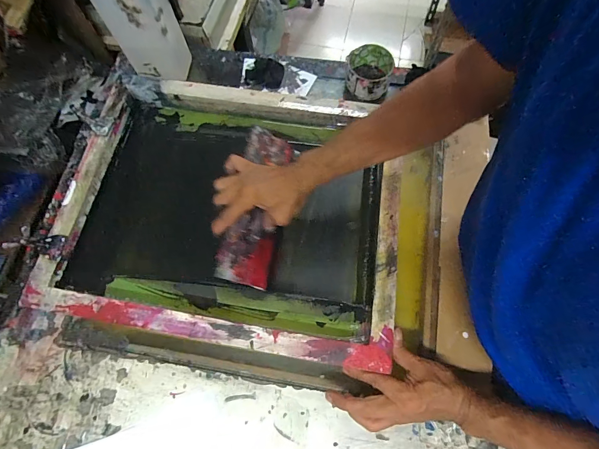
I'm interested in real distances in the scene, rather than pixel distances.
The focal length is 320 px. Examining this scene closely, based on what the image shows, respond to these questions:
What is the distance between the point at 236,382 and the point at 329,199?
30.1 cm

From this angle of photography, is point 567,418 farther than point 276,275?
No

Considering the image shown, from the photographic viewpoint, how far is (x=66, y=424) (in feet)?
1.374

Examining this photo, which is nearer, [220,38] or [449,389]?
[449,389]

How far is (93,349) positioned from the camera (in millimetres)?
451

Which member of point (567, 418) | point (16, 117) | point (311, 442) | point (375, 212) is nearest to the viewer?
point (567, 418)

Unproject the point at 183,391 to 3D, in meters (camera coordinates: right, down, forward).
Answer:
(-0.159, 0.229, 0.435)

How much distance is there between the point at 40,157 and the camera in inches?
24.76

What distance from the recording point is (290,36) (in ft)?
5.491

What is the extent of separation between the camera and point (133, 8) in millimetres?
464

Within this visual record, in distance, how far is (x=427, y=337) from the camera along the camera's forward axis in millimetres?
454

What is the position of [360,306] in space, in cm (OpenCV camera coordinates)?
(8.8, 11.9, 45.8)

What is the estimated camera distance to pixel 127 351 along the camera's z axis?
451 mm

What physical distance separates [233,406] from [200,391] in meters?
0.051

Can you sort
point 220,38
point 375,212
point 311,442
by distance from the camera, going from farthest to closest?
point 220,38, point 375,212, point 311,442

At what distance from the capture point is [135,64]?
0.566 metres

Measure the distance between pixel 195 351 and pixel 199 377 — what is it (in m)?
0.036

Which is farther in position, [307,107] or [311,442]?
[307,107]

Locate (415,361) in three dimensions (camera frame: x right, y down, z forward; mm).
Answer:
(147, 174, 402)

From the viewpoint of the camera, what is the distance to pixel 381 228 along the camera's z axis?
461mm

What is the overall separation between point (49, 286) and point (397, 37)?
200.8cm

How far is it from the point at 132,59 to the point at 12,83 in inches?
10.10

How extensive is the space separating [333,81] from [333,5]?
4.698 ft
